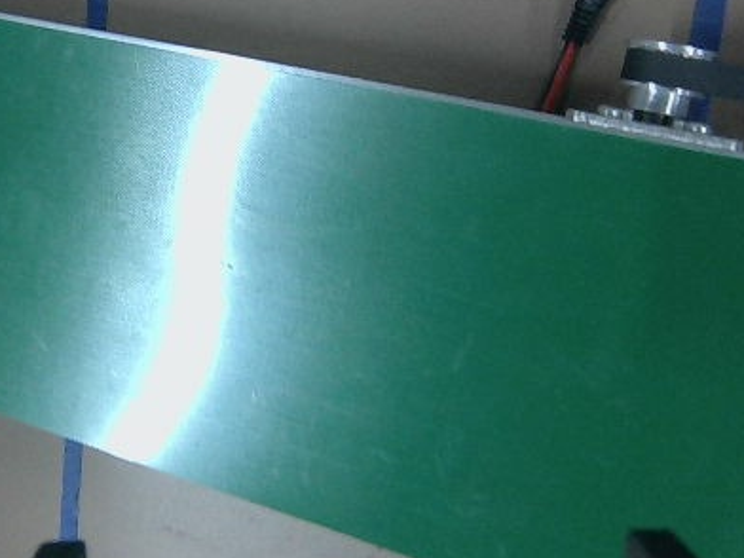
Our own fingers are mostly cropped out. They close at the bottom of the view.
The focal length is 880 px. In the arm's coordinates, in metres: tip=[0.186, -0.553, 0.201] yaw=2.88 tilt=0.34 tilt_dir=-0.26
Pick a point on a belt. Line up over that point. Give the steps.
Belt: at (393, 346)
Where the gripper would land: (457, 379)
Error right in the picture ~ -0.020 m
Error up in the picture ~ 0.009 m
Picture right, in the arm's axes = (cos(yaw), sin(yaw)) = (cos(2.88), sin(2.88)) = (-0.966, 0.259)
Picture up, in the arm's axes = (-sin(yaw), cos(yaw)) = (-0.259, -0.966)
Move = error right * picture right + error up * picture up = -0.020 * (-0.966, 0.259) + 0.009 * (-0.259, -0.966) = (0.017, -0.014) m
New position = tip + move = (0.186, -0.553) + (0.017, -0.014) = (0.203, -0.567) m
Length of the move = sqrt(0.017**2 + (-0.014)**2) = 0.022 m
Lined up to begin with (within 0.02 m)? 0.022 >= 0.02, so no
